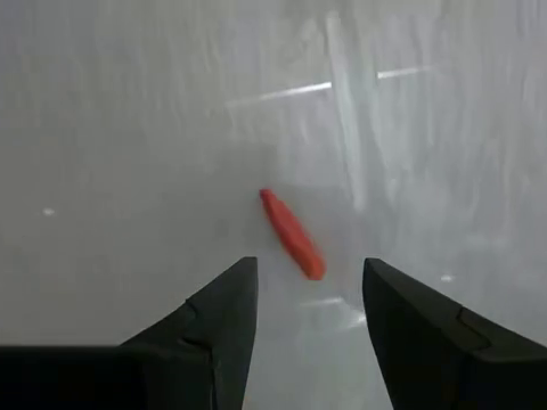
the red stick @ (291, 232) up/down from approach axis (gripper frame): 3 centimeters down
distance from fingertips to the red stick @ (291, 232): 9 centimeters
